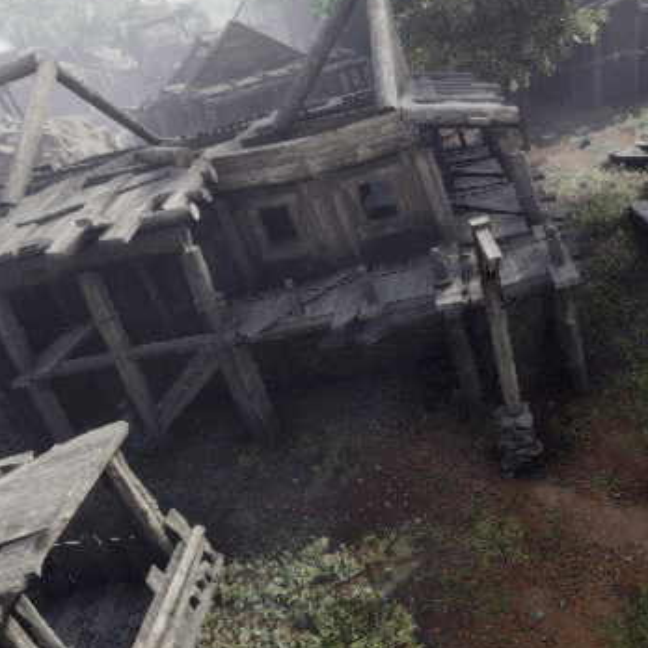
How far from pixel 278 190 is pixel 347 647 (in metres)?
9.52

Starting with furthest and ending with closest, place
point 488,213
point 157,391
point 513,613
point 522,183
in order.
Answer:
point 157,391
point 488,213
point 522,183
point 513,613

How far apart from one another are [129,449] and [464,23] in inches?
891

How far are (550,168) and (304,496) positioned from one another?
20.6 m

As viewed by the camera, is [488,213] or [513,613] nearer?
[513,613]

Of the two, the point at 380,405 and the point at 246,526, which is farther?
the point at 380,405

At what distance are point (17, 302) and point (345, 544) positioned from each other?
10843 millimetres

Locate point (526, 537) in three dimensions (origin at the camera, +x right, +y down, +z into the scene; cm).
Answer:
(335, 351, 931)

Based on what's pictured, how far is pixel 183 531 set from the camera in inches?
397

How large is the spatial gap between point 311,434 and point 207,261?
483cm

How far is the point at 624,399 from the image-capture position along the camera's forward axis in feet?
36.8

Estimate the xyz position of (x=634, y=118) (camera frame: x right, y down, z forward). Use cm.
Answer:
(1707, -1130, 3086)

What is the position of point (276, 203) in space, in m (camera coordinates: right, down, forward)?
(-0.96, -2.70, 13.89)

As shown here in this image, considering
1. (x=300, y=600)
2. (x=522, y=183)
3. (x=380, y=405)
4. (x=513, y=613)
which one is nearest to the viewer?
(x=513, y=613)

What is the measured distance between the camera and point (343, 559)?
9926 millimetres

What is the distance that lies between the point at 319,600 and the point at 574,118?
33206 millimetres

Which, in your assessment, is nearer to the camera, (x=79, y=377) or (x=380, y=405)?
(x=380, y=405)

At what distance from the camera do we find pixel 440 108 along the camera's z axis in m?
12.4

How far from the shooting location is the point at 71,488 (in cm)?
803

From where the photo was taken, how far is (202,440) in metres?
14.4

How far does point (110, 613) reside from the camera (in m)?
10.5

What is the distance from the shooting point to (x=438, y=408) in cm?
1305

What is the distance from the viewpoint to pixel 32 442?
15.3 metres
